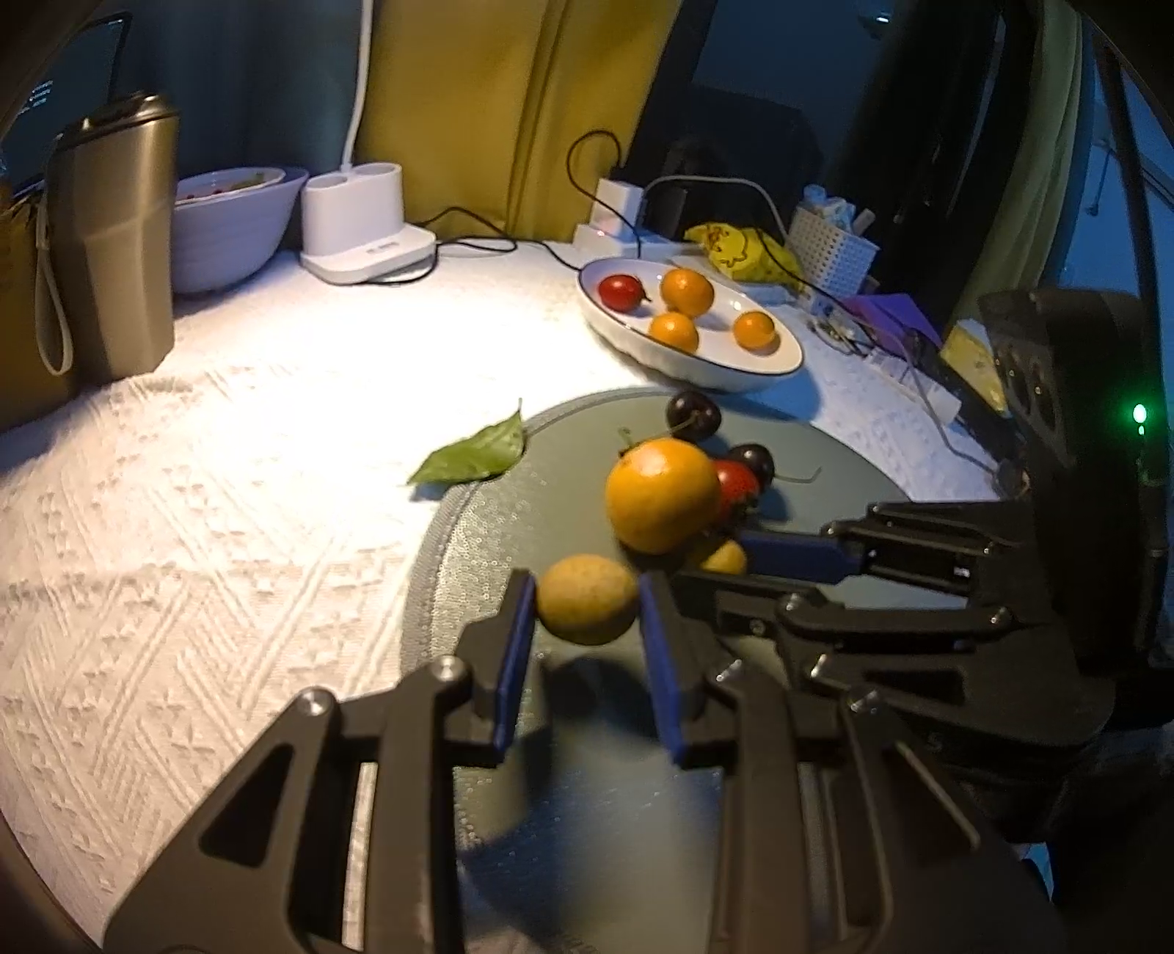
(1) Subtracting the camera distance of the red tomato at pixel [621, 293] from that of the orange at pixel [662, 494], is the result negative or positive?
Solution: Negative.
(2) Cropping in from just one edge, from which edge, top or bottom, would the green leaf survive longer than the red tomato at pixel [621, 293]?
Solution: Top.
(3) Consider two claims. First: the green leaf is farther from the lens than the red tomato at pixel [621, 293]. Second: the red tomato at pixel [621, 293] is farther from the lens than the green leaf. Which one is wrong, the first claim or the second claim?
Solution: The first claim.
